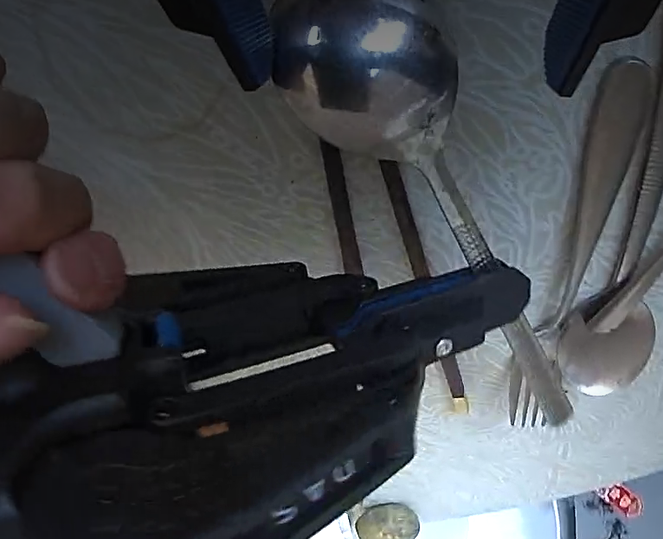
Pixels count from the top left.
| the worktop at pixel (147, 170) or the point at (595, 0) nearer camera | point at (595, 0) |
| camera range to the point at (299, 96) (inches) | 4.7 |
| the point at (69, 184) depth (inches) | 3.9 |
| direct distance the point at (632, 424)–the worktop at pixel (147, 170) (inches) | 12.3 |
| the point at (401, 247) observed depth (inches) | 7.9 |
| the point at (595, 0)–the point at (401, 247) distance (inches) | 5.2 |
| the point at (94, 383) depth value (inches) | 3.8 |
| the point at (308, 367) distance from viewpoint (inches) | 4.5 |
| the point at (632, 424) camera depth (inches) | 11.5 |
